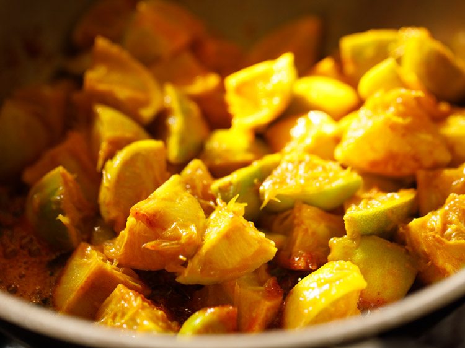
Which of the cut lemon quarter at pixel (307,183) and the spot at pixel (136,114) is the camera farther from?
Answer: the spot at pixel (136,114)
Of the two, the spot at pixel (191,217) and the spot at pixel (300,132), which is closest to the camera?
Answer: the spot at pixel (191,217)
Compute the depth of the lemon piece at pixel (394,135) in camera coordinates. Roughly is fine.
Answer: 27 cm
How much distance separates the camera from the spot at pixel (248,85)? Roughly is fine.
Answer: 32 cm
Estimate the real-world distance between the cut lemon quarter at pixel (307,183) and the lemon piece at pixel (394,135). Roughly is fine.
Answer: 3 cm
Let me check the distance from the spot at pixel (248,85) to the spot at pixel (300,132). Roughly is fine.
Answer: 3 cm
